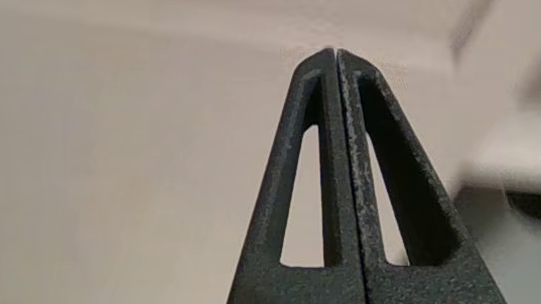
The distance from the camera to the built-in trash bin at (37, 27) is 13.5in.
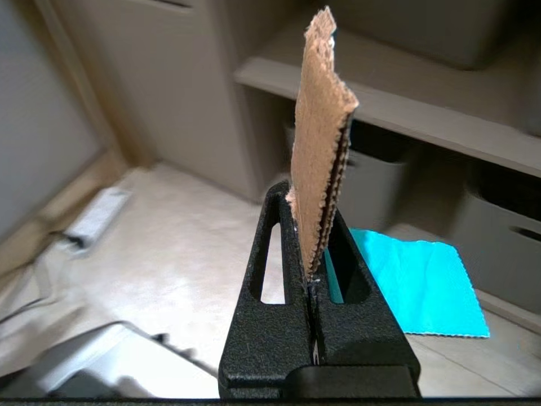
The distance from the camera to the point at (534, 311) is 29.1in.
